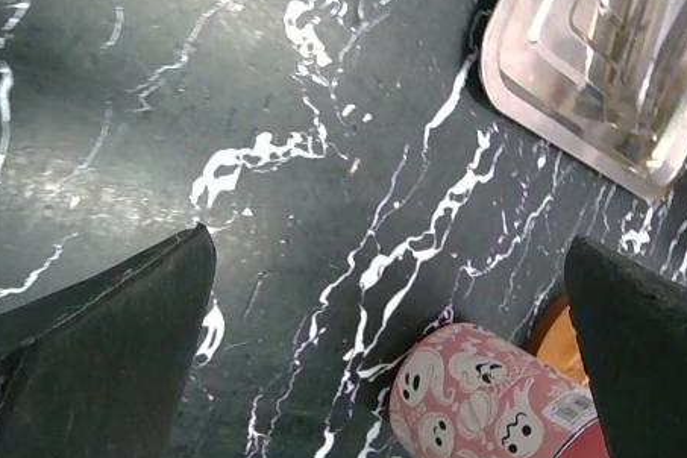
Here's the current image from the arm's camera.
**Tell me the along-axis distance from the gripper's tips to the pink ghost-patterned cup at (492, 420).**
0.2 in

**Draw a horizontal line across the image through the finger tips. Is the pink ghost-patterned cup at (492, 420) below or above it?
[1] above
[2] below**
2

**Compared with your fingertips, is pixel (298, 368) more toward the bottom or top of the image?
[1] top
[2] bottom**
2

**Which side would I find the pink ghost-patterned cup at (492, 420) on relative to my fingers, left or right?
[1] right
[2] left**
1

